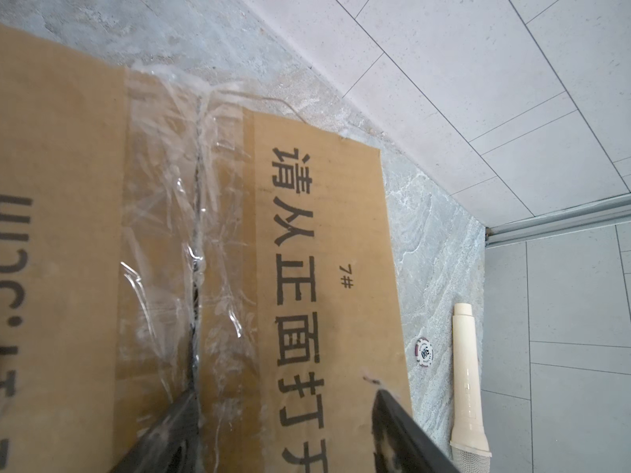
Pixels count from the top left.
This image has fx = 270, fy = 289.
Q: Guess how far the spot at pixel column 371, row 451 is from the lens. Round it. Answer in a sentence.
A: Along the camera's viewing axis, the spot at pixel column 371, row 451 is 12 cm out.
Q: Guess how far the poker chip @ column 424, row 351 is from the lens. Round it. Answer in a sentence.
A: Along the camera's viewing axis, the poker chip @ column 424, row 351 is 43 cm out.
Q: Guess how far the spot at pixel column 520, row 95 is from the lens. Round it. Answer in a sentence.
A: Along the camera's viewing axis, the spot at pixel column 520, row 95 is 44 cm out.
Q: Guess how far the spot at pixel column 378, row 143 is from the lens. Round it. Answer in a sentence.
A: Along the camera's viewing axis, the spot at pixel column 378, row 143 is 49 cm out.
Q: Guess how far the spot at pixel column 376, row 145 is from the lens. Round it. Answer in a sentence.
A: Along the camera's viewing axis, the spot at pixel column 376, row 145 is 48 cm out.
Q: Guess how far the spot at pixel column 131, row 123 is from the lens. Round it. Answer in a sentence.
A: Along the camera's viewing axis, the spot at pixel column 131, row 123 is 9 cm out.
